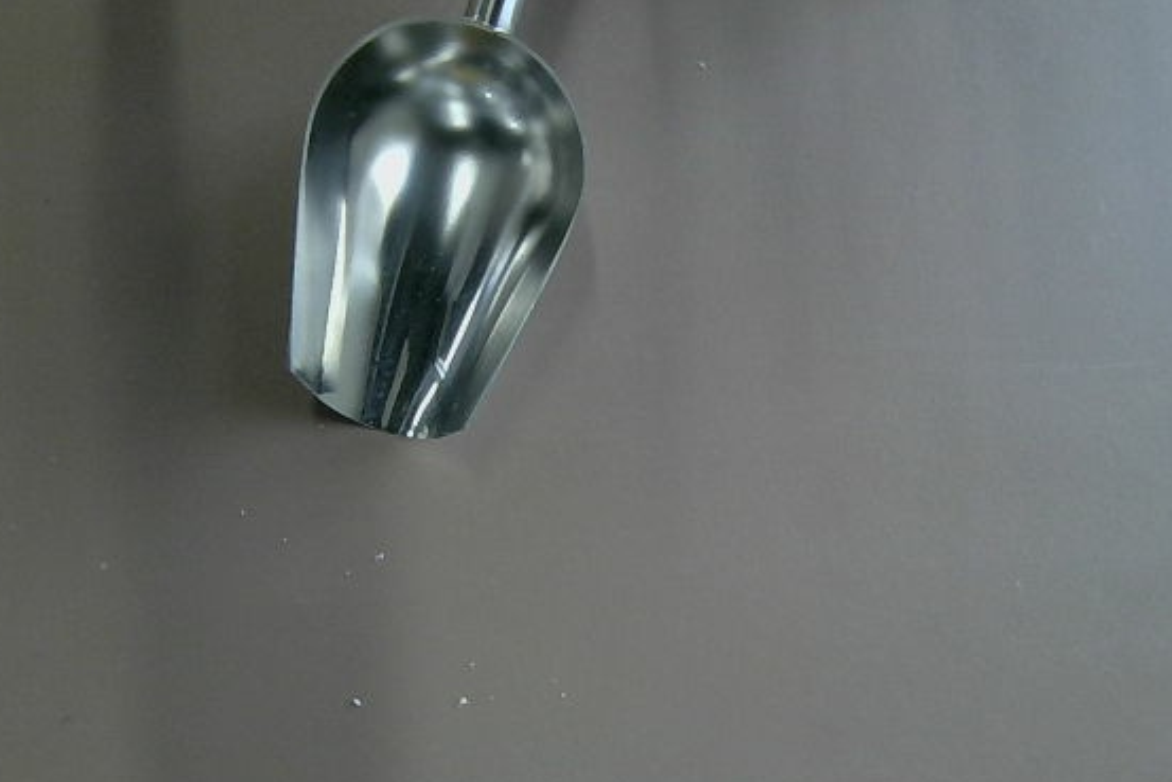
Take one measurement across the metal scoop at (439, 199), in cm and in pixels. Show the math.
True span ~ 14.3 cm
Endpoints: (423, 434), (452, 24)
Apparent span = sqrt((452 - 423)**2 + (434 - 24)**2) = 411 px
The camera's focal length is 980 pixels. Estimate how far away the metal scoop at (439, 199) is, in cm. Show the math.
Distance = focal length * true span / apparent span = 980 * 14.3 / 411 = 34.1 cm
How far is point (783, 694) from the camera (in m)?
0.383
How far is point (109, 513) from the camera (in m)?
0.368
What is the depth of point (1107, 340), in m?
0.397
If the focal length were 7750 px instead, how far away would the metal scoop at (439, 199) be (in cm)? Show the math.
Distance = focal length * true span / apparent span = 7750 * 14.3 / 411 = 269.6 cm
